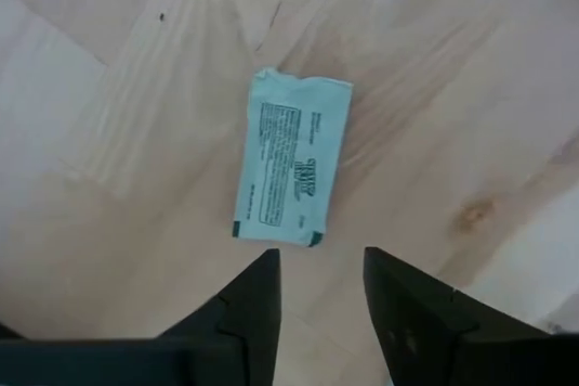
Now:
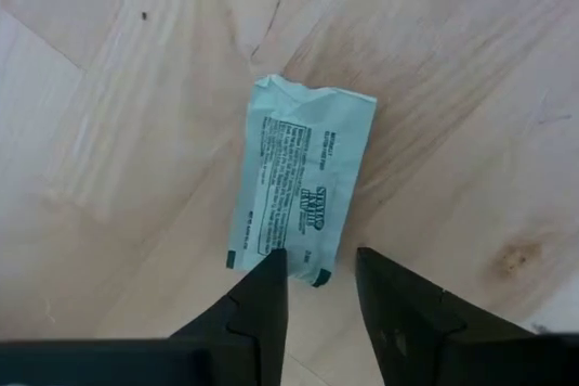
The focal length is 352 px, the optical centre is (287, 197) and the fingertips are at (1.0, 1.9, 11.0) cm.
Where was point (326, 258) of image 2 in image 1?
[318, 221]
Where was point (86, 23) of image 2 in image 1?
[109, 23]
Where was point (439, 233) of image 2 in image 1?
[411, 197]
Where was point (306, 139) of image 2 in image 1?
[298, 119]
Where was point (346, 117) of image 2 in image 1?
[329, 100]
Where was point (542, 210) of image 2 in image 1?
[492, 174]
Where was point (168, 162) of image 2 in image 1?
[181, 142]
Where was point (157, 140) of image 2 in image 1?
[172, 123]
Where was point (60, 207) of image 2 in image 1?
[80, 186]
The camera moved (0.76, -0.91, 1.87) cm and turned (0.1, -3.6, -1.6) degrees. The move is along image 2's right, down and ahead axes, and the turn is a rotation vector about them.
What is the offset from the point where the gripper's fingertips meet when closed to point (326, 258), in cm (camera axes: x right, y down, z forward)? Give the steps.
Same point in image 1: (318, 221)
Lens distortion: small
Corrected for the turn = (318, 221) rotated by (-0.1, 3.6, 1.6) degrees = (340, 223)
Disparity in y = 223 − 258 = -35 px
Pixels from centre = 223 − 197 = 26 px
Depth = (focal length × move down − pixels from centre × move ahead) ÷ disparity = (352 × (-0.91) − 26 × 1.87) ÷ (-35) = (-320.32 − 48.62) ÷ (-35) = -368.94 ÷ (-35) = 10.5 cm
Right of the camera = (x − centre x) × depth ÷ focal length = (326 − 287) × 10.5 ÷ 352 = 1.2 cm
Down from the camera = (y − centre y) × depth ÷ focal length = (258 − 197) × 10.5 ÷ 352 = 1.8 cm
From the fingertips = (right, down, depth) − fingertips = (1.2, 1.8, 10.5) − (1.0, 1.9, 11.0) = (0.2, -0.1, -0.5) cm
Between the fingers? yes
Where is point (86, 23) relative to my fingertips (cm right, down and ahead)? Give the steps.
Same point in image 1: (109, 23)
Lens distortion: small
Corrected for the turn = (109, 23) rotated by (-0.1, 3.6, 1.6) degrees = (141, 24)
Disparity in x = 141 − 86 = 55 px
Pixels from centre = 141 − 287 = -146 px
Depth = (focal length × move right − pixels from centre × move ahead) ÷ disparity = (352 × 0.76 − (-146) × 1.87) ÷ 55 = (267.52 − (-273.02)) ÷ 55 = 540.54 ÷ 55 = 9.8 cm
Right of the camera = (x − centre x) × depth ÷ focal length = (86 − 287) × 9.8 ÷ 352 = -5.6 cm
Down from the camera = (y − centre y) × depth ÷ focal length = (23 − 197) × 9.8 ÷ 352 = -4.8 cm
From the fingertips = (right, down, depth) − fingertips = (-5.6, -4.8, 9.8) − (1.0, 1.9, 11.0) = (-6.6, -6.7, -1.2) cm
Between the fingers? no
